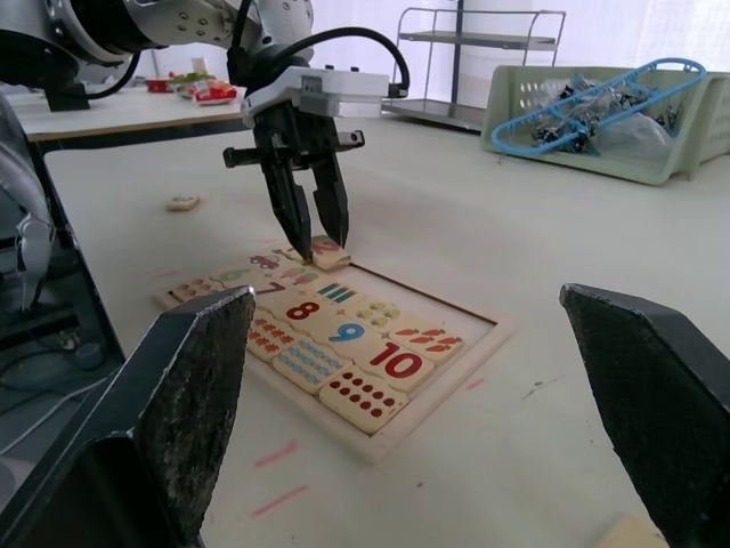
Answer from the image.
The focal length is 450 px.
Does pixel (372, 525) sit beyond the 14 inches mark from the camera? Return JSON. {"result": false}
Let me know the depth of pixel (361, 274). (in inches) Return JSON. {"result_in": 12.6}
From where this photo was taken, how far away is pixel (201, 201), in inches? Return JSON. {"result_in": 18.8}
